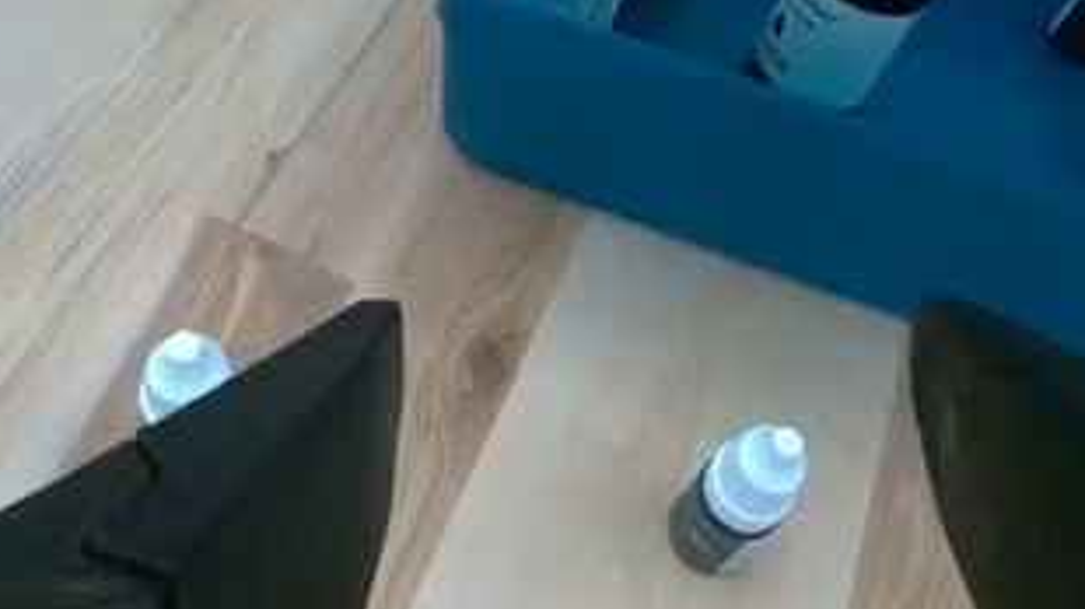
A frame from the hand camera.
<question>distance from camera to the white cap at (x=754, y=477)?</question>
<answer>22.6 cm</answer>
<question>distance from camera to the white-topped bottle at (x=187, y=358)?</question>
<answer>21.3 cm</answer>
<question>For my lab report, what is the width of the white cap at (x=754, y=477)?</question>
<answer>1.8 cm</answer>
